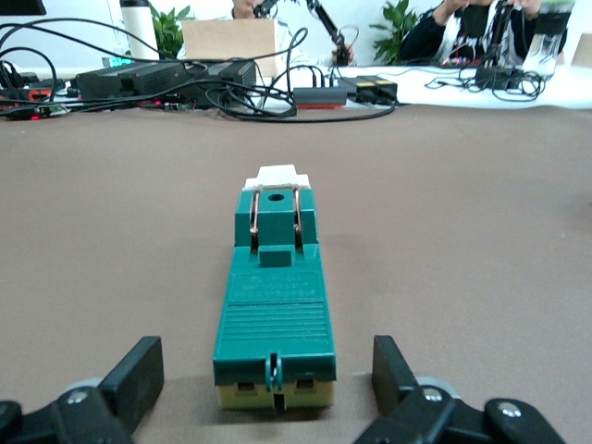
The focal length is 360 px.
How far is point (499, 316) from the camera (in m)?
0.18
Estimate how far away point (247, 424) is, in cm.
13.1
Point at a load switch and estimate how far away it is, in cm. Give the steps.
Location: (277, 295)
Edges: (226, 287), (326, 287)
Size in pixels = 326 - 226 = 100 px
Actual size ≈ 4.3 cm
Distance from the camera = focal length · actual size / size in pixels = 360 · 4.3 / 100 = 15.5 cm
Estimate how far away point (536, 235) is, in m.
0.24
